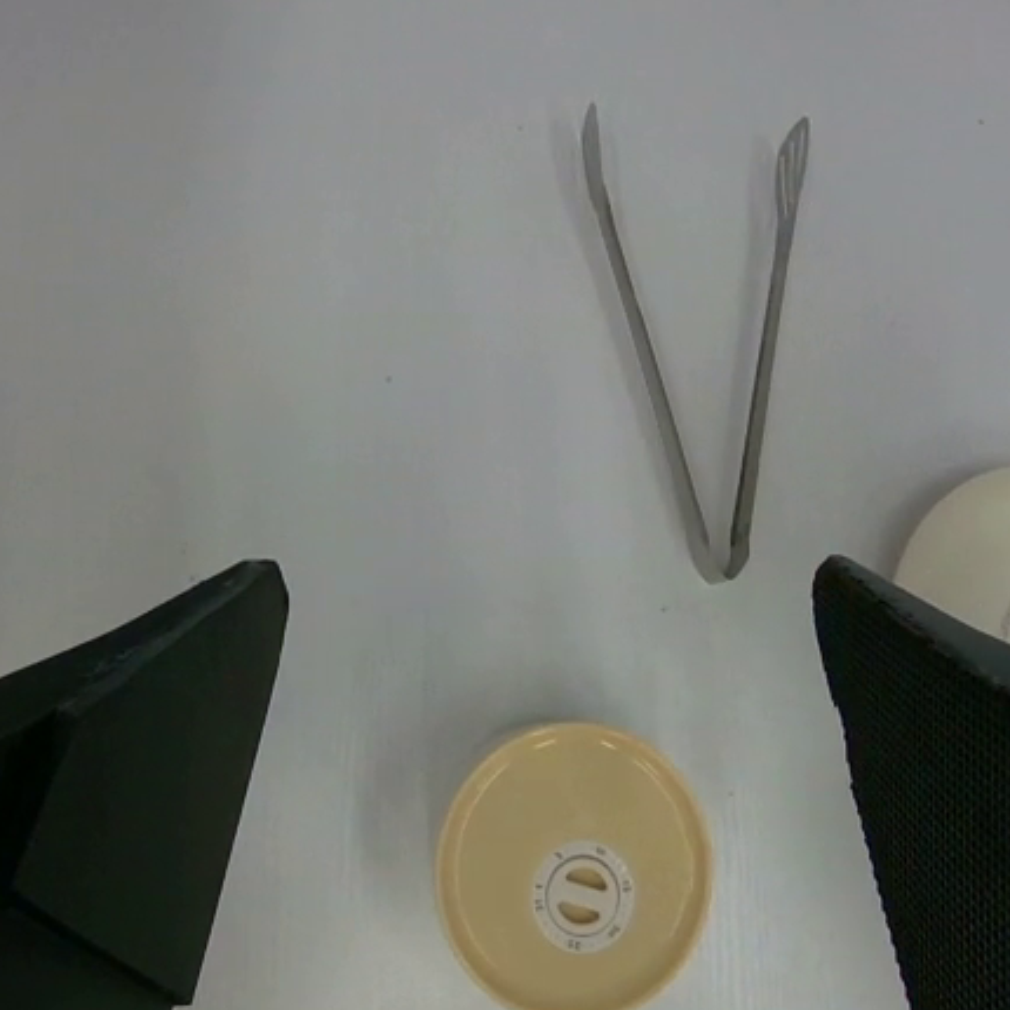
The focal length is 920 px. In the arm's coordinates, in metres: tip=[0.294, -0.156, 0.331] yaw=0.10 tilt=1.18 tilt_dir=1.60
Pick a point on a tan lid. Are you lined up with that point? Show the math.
Tan lid: at (574, 867)
Where the gripper would land if it went straight down: (434, 698)
Gap right in the picture ≈ 0.056 m
Gap up in the picture ≈ -0.071 m
Picture right, in the arm's axes = (cos(yaw), sin(yaw)) = (cos(0.10), sin(0.10)) = (0.995, 0.100)
Picture up, in the arm's axes = (-sin(yaw), cos(yaw)) = (-0.100, 0.995)
Move = gap right × picture right + gap up × picture up = 0.056 × (0.995, 0.100) + (-0.071) × (-0.100, 0.995) = (0.063, -0.065) m
New position = tip + move = (0.294, -0.156) + (0.063, -0.065) = (0.357, -0.221) m
Length of the move = √(0.063² + (-0.065)²) = 0.091 m
Lined up (within 0.02 m)? 0.091 ≥ 0.02, so no
